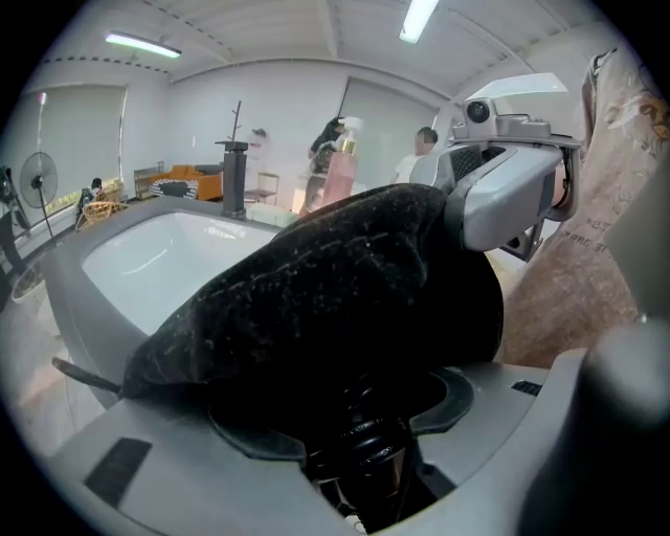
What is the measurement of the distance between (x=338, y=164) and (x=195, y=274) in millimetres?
413

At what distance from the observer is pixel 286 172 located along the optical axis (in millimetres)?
2426

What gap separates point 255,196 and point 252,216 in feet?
6.985

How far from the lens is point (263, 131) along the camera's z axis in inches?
81.11

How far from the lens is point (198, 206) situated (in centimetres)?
37.3

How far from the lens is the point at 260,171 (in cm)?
238.2

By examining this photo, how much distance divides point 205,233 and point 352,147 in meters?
0.400

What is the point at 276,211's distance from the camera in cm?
36.9

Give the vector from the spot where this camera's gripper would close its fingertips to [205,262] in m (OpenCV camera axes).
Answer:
(-0.335, -0.066, 0.207)

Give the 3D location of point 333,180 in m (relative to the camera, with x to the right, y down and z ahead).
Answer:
(-0.015, -0.180, 0.303)

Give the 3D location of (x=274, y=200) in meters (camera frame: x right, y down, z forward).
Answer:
(-1.180, -1.205, 2.605)

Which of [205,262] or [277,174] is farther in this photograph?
[277,174]

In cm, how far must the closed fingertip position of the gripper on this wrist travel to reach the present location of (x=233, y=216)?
41.5

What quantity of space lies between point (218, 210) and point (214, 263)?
16.1 centimetres

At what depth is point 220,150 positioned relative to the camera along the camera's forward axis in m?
2.128

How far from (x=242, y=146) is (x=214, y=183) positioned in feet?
9.745

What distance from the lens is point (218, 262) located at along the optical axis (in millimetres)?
320

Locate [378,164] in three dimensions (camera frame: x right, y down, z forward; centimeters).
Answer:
(66.5, -180.9, 247.0)

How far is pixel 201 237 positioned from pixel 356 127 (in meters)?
3.017

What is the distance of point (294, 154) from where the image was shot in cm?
229.6

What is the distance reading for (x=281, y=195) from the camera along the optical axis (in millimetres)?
2600
